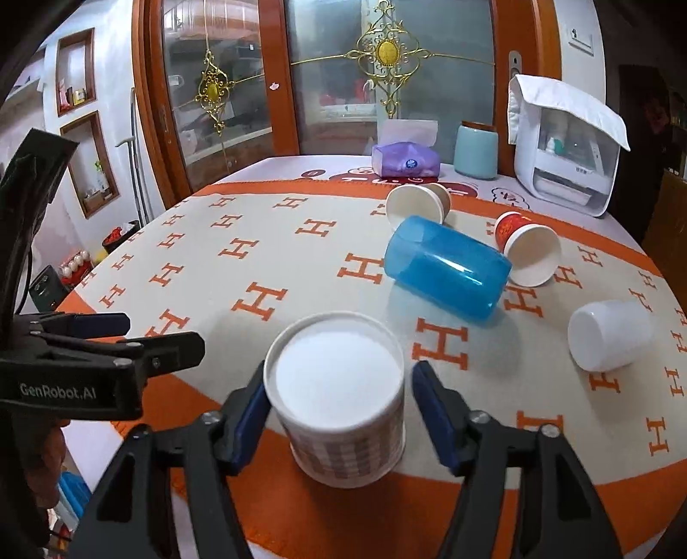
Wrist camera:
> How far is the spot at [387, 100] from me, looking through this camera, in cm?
58.7 cm
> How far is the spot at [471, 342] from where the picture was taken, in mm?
196 mm
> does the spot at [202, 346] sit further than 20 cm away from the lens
no
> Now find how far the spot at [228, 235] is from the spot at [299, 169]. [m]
0.345 m
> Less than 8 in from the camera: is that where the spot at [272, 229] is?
no
